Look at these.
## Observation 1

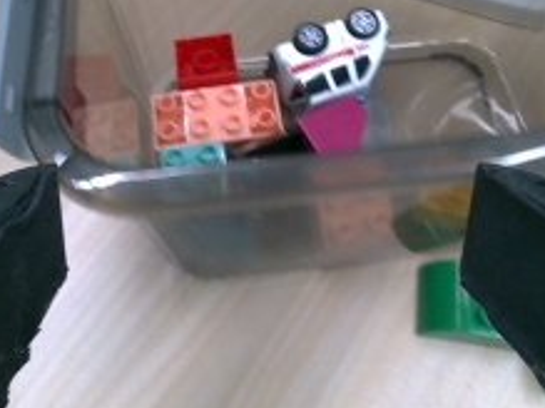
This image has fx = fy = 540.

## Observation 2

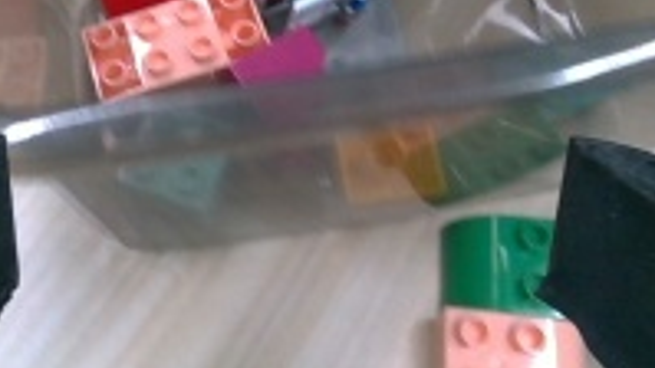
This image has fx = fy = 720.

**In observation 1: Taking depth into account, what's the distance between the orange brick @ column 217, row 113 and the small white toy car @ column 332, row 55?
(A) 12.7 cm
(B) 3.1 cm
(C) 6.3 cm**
(C)

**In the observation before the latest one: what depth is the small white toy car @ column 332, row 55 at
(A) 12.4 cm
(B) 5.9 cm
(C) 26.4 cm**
(C)

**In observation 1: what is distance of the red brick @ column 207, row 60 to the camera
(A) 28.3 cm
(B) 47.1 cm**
(A)

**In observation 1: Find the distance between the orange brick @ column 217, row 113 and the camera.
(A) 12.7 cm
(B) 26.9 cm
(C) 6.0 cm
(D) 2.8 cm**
(B)

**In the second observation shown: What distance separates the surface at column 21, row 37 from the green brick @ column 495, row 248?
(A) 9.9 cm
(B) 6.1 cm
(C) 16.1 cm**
(C)

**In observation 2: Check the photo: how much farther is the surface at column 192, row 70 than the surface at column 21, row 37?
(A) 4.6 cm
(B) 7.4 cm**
(A)

